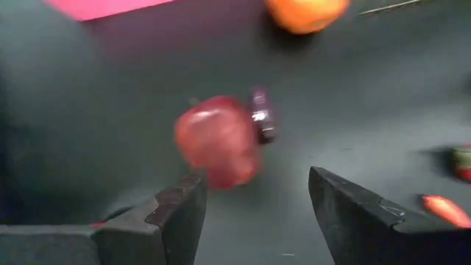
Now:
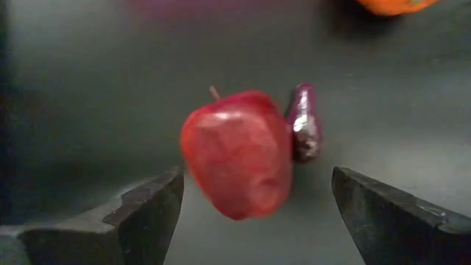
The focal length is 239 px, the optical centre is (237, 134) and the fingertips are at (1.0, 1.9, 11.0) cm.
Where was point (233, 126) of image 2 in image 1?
[215, 118]
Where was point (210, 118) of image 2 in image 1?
[198, 116]
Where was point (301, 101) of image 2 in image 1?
[258, 99]
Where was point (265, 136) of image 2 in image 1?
[237, 123]
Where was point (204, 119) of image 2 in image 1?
[193, 117]
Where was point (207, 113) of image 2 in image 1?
[194, 113]
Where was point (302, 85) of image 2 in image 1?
[256, 88]
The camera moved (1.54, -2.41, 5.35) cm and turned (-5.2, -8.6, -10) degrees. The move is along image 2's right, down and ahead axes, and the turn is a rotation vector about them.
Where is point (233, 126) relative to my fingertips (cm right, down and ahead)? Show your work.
In image 1: (215, 118)
Lens distortion: small
Corrected for the turn = (215, 118) rotated by (5.2, 8.6, 10) degrees = (256, 96)
Shift in y = 96 − 126 = -30 px
Pixels from centre = 96 − 134 = -38 px
Depth = (focal length × move down − pixels from centre × move ahead) / shift = (239 × (-2.41) − (-38) × 5.35) / (-30) = (-575.99 − (-203.3)) / (-30) = -372.69 / (-30) = 12.4 cm
Right of the camera = (x − centre x) × depth / focal length = (233 − 237) × 12.4 / 239 = -0.2 cm
Down from the camera = (y − centre y) × depth / focal length = (126 − 134) × 12.4 / 239 = -0.4 cm
Offset = (right, down, depth) − fingertips = (-0.2, -0.4, 12.4) − (1.0, 1.9, 11.0) = (-1.2, -2.3, 1.4) cm
Is that point where the fingertips would close? no
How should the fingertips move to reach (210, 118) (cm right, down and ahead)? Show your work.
In image 1: (198, 116)
Lens distortion: small
Corrected for the turn = (198, 116) rotated by (5.2, 8.6, 10) degrees = (239, 91)
Shift in x = 239 − 210 = 29 px
Pixels from centre = 239 − 237 = 2 px
Depth = (focal length × move right − pixels from centre × move ahead) / shift = (239 × 1.54 − 2 × 5.35) / 29 = (368.06 − 10.7) / 29 = 357.36 / 29 = 12.3 cm
Right of the camera = (x − centre x) × depth / focal length = (210 − 237) × 12.3 / 239 = -1.4 cm
Down from the camera = (y − centre y) × depth / focal length = (118 − 134) × 12.3 / 239 = -0.8 cm
Offset = (right, down, depth) − fingertips = (-1.4, -0.8, 12.3) − (1.0, 1.9, 11.0) = (-2.4, -2.7, 1.3) cm
Is that point where the fingertips would close? no
